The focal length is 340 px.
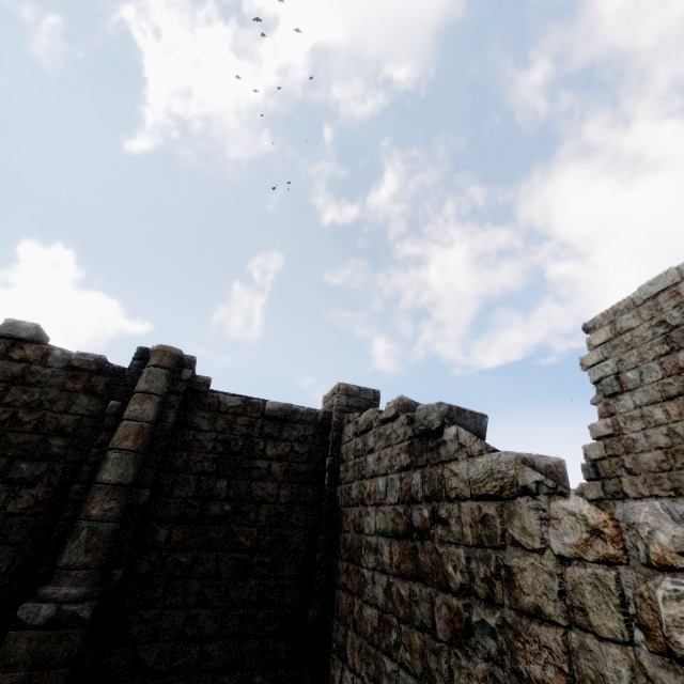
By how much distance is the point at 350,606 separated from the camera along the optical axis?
19.7 ft

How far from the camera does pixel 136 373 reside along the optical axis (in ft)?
25.4

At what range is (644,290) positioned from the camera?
733 centimetres

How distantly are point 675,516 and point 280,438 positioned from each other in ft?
23.9

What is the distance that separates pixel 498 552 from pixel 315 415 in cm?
605

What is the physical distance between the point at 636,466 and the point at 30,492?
38.9 feet

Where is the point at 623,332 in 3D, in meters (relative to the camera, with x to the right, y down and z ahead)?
(6.32, -0.20, 7.68)

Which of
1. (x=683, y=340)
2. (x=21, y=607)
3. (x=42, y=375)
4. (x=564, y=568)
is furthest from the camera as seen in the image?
(x=42, y=375)

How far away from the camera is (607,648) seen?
2436 mm

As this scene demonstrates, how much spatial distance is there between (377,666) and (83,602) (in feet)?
15.8

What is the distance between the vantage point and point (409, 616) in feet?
14.6

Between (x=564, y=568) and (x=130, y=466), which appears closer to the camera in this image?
(x=564, y=568)

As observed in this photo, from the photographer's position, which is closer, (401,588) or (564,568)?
(564,568)

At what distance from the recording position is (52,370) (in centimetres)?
744

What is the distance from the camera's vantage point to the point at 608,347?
798cm

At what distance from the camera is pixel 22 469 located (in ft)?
21.5

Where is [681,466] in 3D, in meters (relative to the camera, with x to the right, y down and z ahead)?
(6.13, 2.25, 6.18)

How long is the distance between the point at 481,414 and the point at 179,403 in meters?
6.40

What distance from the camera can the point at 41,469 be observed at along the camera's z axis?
6.66m

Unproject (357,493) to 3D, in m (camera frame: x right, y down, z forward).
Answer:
(0.32, 3.07, 6.95)

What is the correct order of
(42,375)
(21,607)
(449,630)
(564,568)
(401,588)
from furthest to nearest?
(42,375)
(21,607)
(401,588)
(449,630)
(564,568)

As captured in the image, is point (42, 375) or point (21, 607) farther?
point (42, 375)

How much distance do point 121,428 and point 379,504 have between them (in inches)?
211
